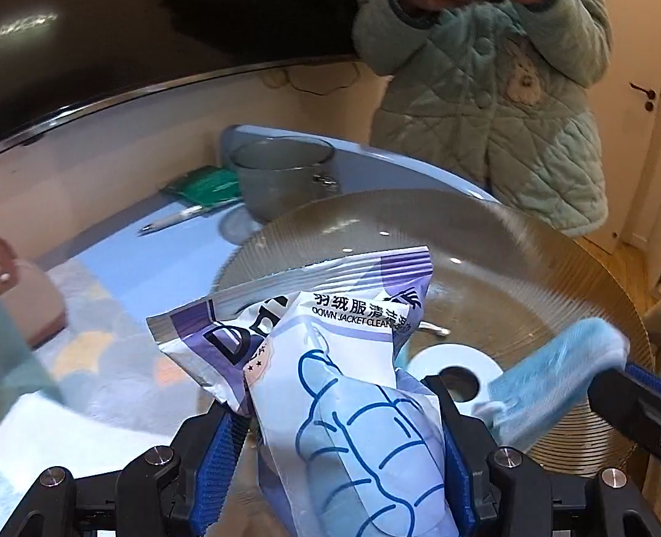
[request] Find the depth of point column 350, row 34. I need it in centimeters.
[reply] Depth: 54.3 cm.
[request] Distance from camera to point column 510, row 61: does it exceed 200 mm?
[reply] yes
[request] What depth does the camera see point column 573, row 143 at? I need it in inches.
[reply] About 16.1 in from the camera.
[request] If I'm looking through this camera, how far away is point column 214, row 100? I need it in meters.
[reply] That's 0.505 m.
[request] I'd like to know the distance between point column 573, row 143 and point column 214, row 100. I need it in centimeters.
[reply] 51.0 cm or so.
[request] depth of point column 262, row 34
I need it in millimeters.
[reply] I'd estimate 415 mm.
